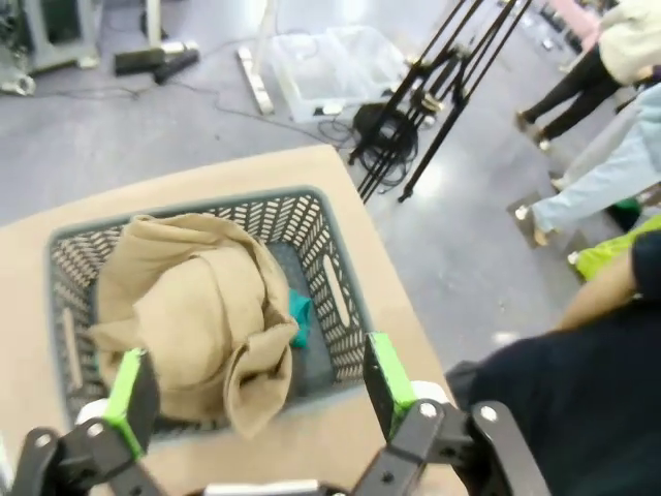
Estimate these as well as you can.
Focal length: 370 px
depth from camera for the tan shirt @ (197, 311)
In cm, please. I'd say 26.9 cm.
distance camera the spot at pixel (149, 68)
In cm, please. 158.7 cm.
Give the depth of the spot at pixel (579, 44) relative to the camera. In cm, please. It's 312.4 cm away.
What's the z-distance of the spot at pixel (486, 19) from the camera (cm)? It's roughly 297.6 cm from the lens.
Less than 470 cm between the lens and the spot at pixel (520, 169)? yes
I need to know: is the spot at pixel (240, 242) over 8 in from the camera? yes
